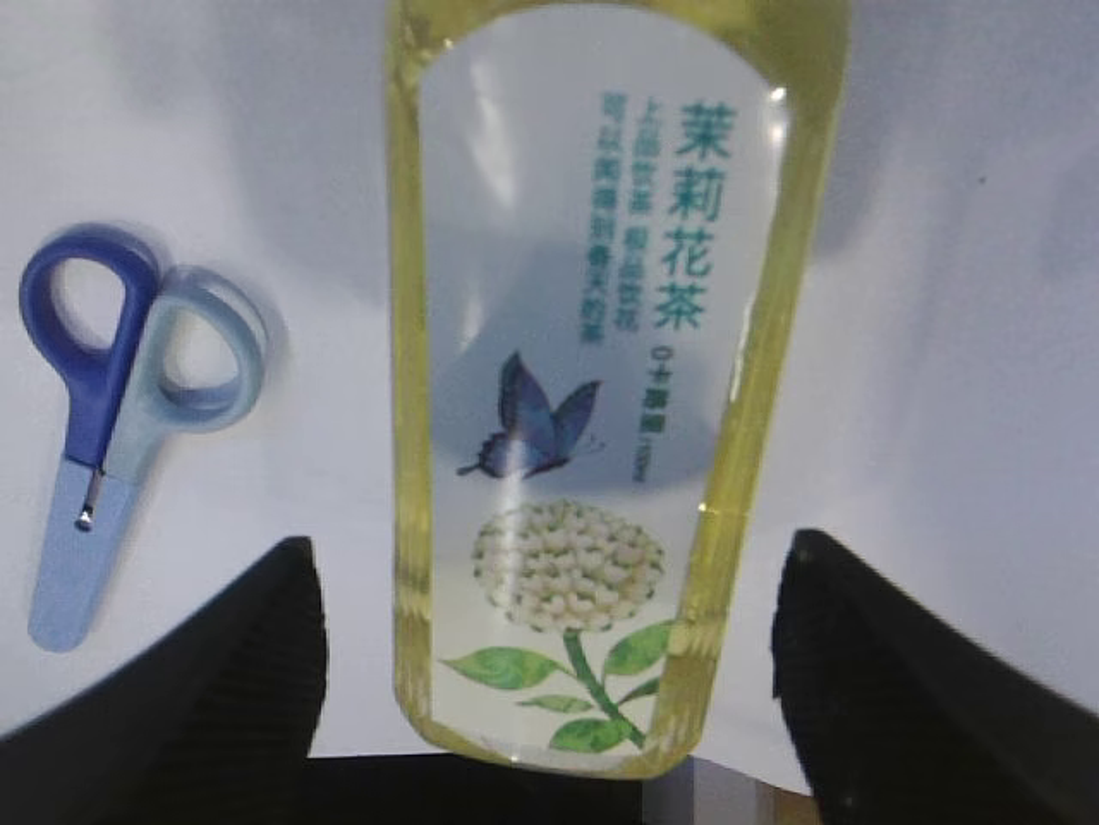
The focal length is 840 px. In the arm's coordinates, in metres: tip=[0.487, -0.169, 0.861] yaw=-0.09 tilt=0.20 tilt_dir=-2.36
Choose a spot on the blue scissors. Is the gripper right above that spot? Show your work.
Blue scissors: pixel (127, 408)
Going straight down, the gripper lands at: (546, 544)
Offset right in the image ≈ -0.098 m
Offset up in the image ≈ -0.020 m (measured in the arm's xy plane; from this camera angle, the point appears above the landing spot)
Image right, in the arm's axes = (cos(yaw), sin(yaw)) = (cos(-0.09), sin(-0.09)) = (0.996, -0.090)
Image up, in the arm's axes = (-sin(yaw), cos(yaw)) = (0.090, 0.996)
Move = offset right × image right + offset up × image up = -0.098 × (0.996, -0.090) + (-0.020) × (0.090, 0.996) = (-0.099, -0.011) m
Goal = tip + move = (0.487, -0.169) + (-0.099, -0.011) = (0.388, -0.180) m
Length of the move = √((-0.099)² + (-0.011)²) = 0.100 m
Lined up (within 0.02 m)? 0.100 ≥ 0.02, so no
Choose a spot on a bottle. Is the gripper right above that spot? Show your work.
Bottle: pixel (608, 164)
Going straight down, the gripper lands at: (546, 544)
Offset right in the image ≈ 0.006 m
Offset up in the image ≈ 0.055 m
Image right, in the arm's axes = (cos(yaw), sin(yaw)) = (cos(-0.09), sin(-0.09)) = (0.996, -0.090)
Image up, in the arm's axes = (-sin(yaw), cos(yaw)) = (0.090, 0.996)
Move = offset right × image right + offset up × image up = 0.006 × (0.996, -0.090) + 0.055 × (0.090, 0.996) = (0.011, 0.054) m
Goal = tip + move = (0.487, -0.169) + (0.011, 0.054) = (0.498, -0.115) m
Length of the move = √(0.011² + 0.054²) = 0.055 m
Lined up (within 0.02 m)? 0.055 ≥ 0.02, so no
